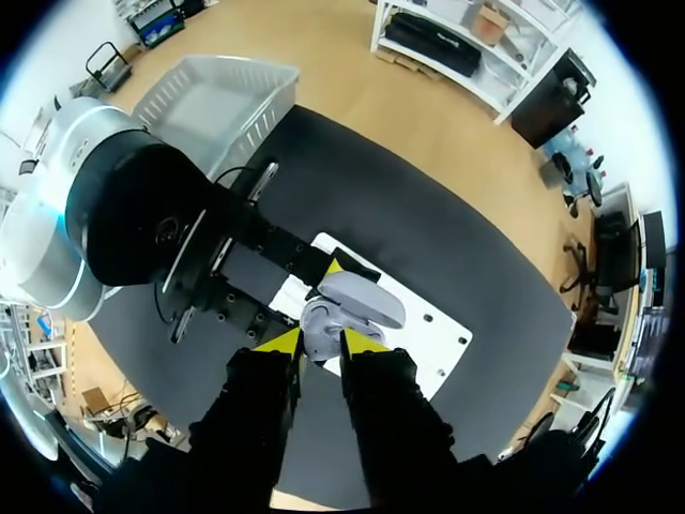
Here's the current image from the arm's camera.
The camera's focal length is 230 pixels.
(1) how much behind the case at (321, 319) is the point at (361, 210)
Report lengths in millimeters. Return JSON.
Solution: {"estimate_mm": 214}
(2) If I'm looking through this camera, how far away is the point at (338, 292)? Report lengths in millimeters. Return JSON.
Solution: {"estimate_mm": 108}
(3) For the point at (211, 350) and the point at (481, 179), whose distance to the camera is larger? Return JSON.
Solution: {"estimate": "point at (481, 179)"}
